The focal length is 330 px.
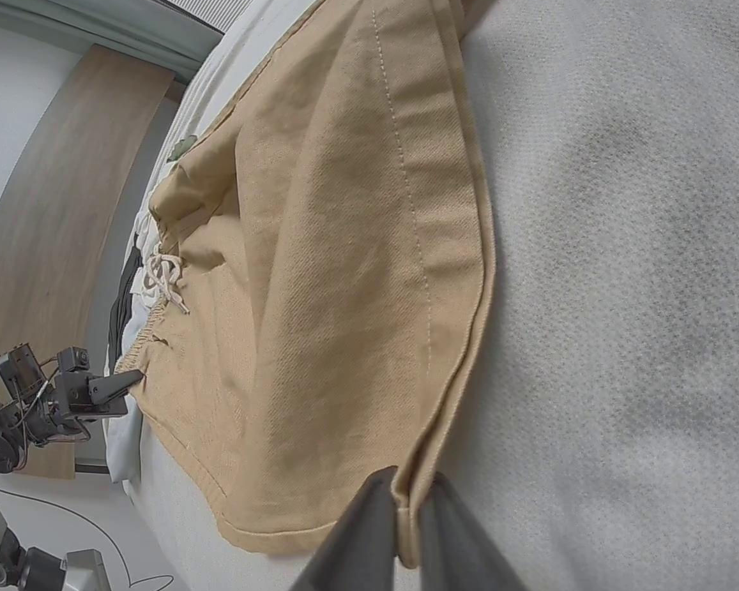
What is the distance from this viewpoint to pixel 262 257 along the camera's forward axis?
0.14 m

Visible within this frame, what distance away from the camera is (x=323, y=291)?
0.10 metres

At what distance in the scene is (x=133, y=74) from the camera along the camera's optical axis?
1.01m

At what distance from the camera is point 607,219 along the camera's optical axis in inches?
2.62

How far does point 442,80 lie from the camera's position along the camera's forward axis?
8.7 centimetres

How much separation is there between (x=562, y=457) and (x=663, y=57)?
11.2cm

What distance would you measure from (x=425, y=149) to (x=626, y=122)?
5.7 centimetres

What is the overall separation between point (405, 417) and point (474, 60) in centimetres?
13.2

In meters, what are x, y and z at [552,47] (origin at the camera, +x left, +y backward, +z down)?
(-0.059, -0.083, -0.084)

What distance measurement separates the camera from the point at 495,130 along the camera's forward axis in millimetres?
95

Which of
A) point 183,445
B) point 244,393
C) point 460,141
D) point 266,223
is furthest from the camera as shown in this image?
point 183,445

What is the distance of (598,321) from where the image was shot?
6.5cm

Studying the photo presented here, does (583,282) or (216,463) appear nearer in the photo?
(583,282)

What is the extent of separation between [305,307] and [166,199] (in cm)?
27.2

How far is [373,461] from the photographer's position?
0.10m

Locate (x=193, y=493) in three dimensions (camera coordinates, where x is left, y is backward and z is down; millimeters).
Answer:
(149, -232, 161)

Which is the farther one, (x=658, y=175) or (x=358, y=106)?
(x=358, y=106)

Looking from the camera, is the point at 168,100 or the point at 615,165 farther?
the point at 168,100

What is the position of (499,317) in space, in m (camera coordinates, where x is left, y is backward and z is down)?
(-0.035, -0.084, 0.006)

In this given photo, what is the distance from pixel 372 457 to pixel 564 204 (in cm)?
9.3

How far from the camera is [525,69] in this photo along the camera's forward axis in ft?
0.30

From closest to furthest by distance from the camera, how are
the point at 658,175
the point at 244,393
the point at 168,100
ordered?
1. the point at 658,175
2. the point at 244,393
3. the point at 168,100

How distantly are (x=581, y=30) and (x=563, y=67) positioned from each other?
18 mm
